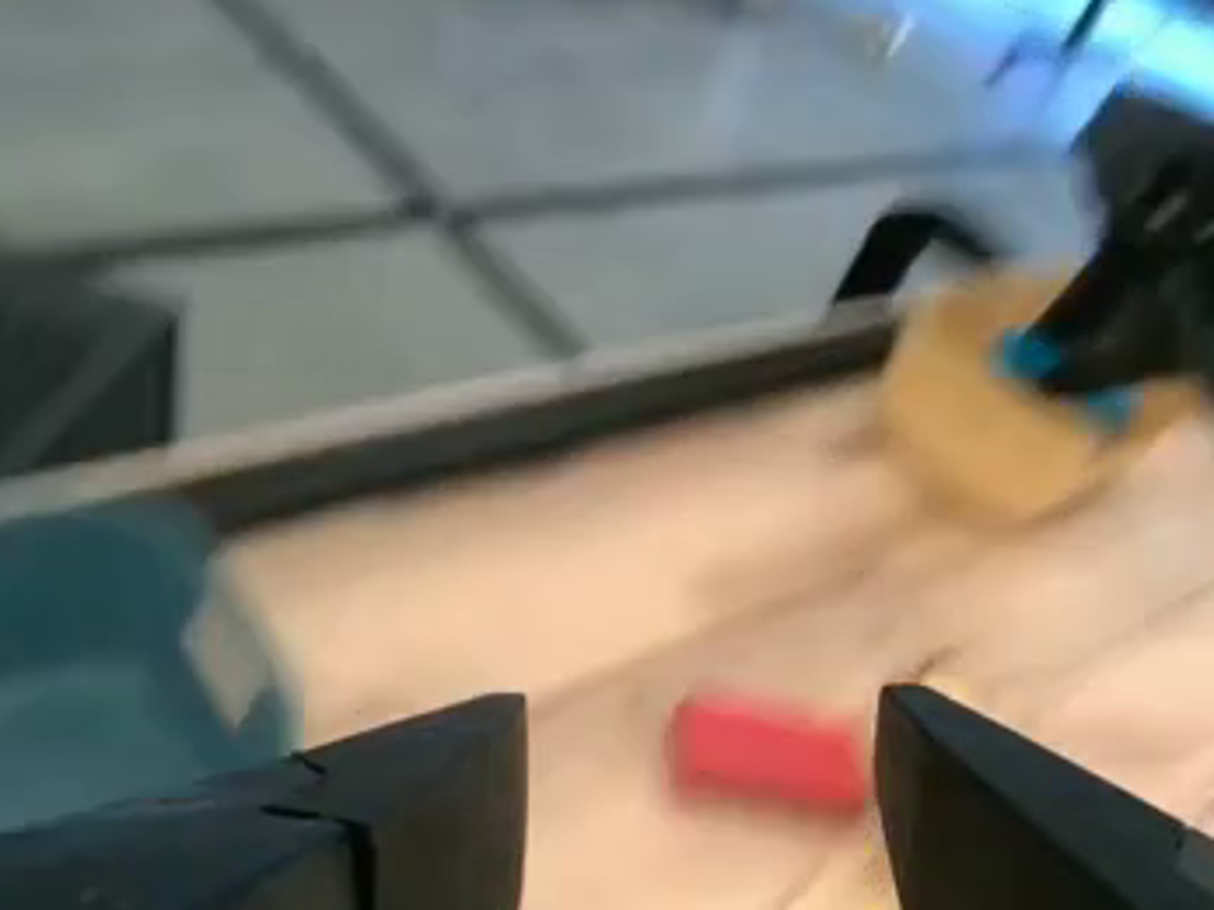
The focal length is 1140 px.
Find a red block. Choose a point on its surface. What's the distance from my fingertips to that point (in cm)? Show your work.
Where the fingertips would meet: pixel (700, 741), depth ~ 11.0 cm
Red block: pixel (750, 747), depth ~ 35.0 cm
Forward = object depth - fingertip depth = 35.0 - 11.0 = 24.0 cm
Right of the fingertips ~ 3.8 cm
Down from the fingertips ~ 4.4 cm
Straight-line distance = sqrt(forward**2 + right**2 + down**2) = sqrt(24.0**2 + 3.8**2 + 4.4**2) = 24.7 cm
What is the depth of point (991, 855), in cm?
8.0
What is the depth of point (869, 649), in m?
0.42
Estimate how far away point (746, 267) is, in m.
2.38
